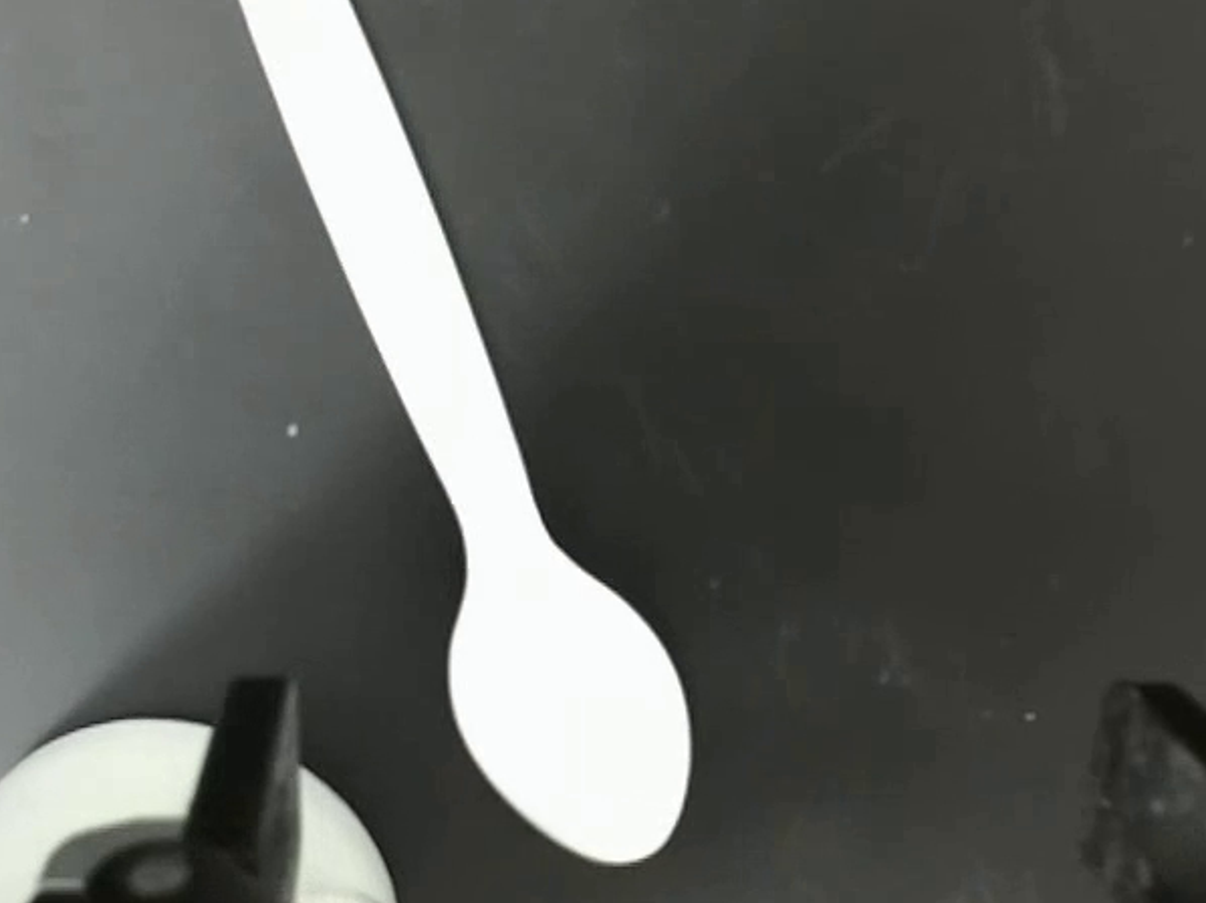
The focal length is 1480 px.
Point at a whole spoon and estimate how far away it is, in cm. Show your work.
Location: (390, 250)
Edges: (252, 44), (643, 860)
Apparent span = sqrt((643 - 252)^2 + (860 - 44)^2) = 905 px
Real span ≈ 12.6 cm
Depth = focal length * real span / apparent span = 1480 * 12.6 / 905 = 20.6 cm
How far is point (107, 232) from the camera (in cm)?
19.1
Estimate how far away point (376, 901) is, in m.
0.216
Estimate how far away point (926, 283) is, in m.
0.183
